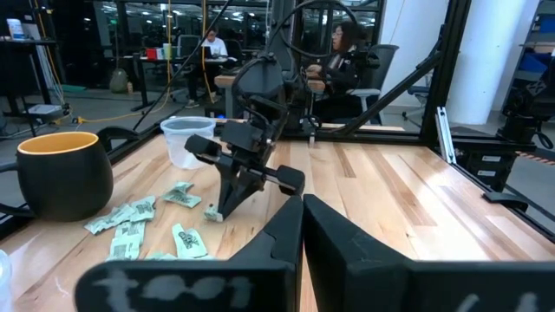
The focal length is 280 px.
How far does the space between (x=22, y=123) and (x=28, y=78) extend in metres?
0.556

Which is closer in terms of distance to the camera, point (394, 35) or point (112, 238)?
point (112, 238)

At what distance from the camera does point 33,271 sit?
0.305 m

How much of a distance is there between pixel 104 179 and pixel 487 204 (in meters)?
0.629

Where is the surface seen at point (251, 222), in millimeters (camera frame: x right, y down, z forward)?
(-40, 93, 410)

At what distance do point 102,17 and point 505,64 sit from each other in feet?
19.517

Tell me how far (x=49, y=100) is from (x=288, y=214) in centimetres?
450.8

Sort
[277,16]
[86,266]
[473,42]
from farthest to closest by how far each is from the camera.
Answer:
[473,42] > [277,16] > [86,266]

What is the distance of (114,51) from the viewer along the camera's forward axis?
13.724 feet

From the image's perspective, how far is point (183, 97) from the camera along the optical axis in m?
4.041

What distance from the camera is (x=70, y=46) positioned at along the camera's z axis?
4.038 m

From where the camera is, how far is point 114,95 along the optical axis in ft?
14.708

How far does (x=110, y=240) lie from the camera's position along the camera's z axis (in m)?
0.356

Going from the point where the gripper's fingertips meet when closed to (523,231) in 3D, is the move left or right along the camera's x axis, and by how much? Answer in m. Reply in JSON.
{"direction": "right", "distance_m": 0.361}

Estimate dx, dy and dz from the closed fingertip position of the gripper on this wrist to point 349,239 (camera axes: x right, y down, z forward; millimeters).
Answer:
(7, 1, -41)

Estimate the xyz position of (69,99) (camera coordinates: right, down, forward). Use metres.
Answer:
(-3.137, -0.889, 4.152)

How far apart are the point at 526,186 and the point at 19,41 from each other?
15.675 feet

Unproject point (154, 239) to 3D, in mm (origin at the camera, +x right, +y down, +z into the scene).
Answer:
(-163, 106, 364)

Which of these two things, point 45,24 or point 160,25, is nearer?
point 45,24

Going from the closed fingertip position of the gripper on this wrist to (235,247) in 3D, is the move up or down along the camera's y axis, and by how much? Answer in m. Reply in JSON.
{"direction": "down", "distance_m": 0.095}

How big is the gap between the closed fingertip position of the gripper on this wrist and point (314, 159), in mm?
545

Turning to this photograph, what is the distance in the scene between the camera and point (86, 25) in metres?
4.013

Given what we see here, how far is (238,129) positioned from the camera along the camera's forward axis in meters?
0.379

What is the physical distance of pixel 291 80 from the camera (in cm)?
43.9

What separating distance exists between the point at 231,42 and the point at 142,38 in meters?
1.364

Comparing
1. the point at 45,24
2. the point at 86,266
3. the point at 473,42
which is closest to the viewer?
the point at 86,266

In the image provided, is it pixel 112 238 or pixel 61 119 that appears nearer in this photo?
pixel 112 238
